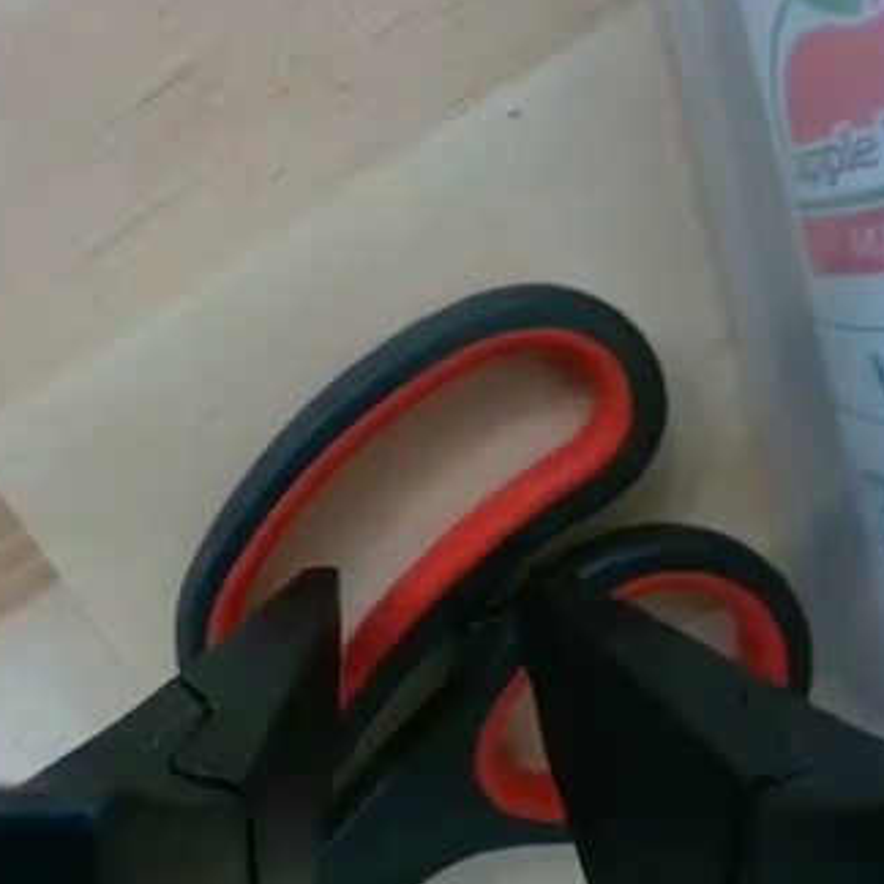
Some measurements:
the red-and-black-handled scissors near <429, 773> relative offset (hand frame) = 0.002 meters to the left / 0.022 meters down / 0.006 meters back
